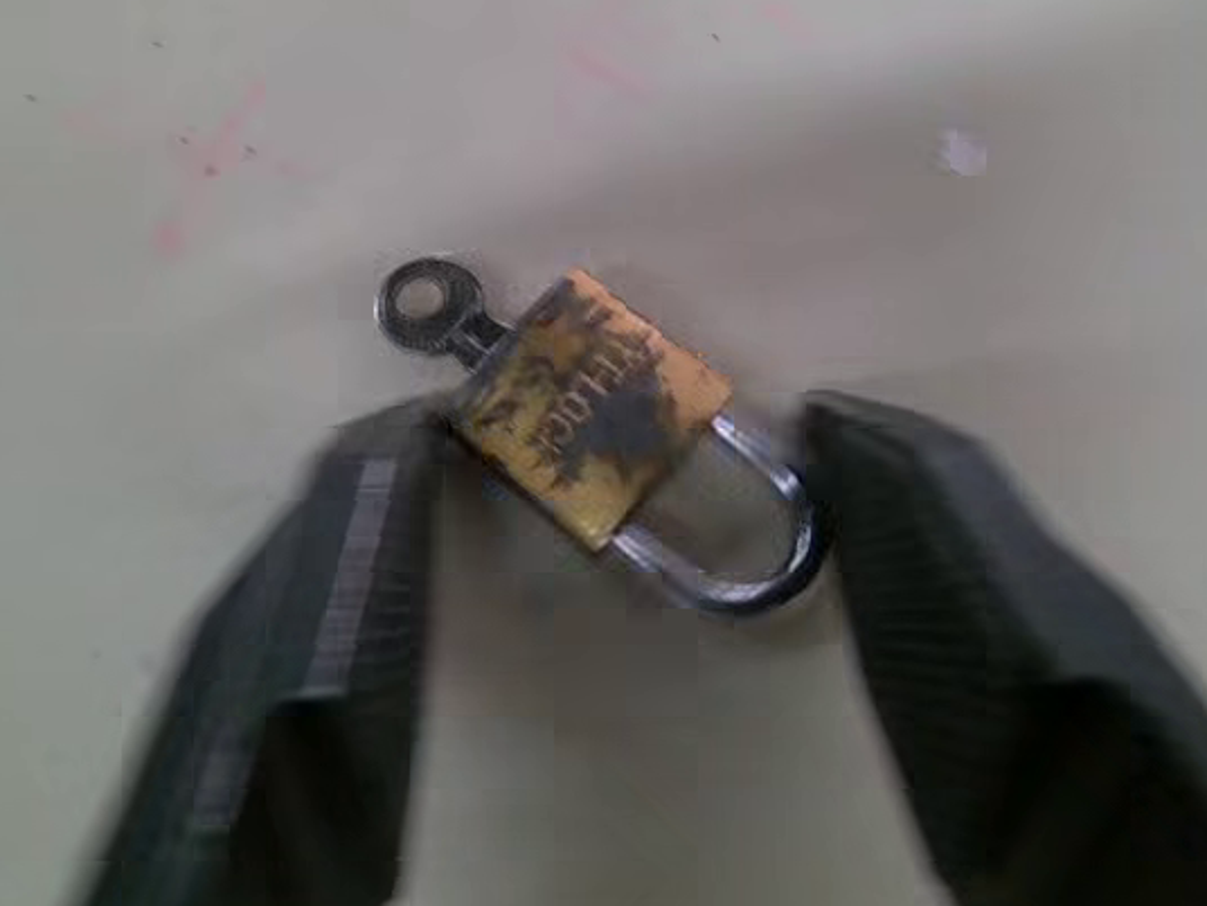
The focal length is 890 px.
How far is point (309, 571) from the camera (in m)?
0.067
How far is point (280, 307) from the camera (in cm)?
11.1
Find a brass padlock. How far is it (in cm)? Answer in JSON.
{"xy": [582, 402], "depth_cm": 9.7}
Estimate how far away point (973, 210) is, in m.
0.110
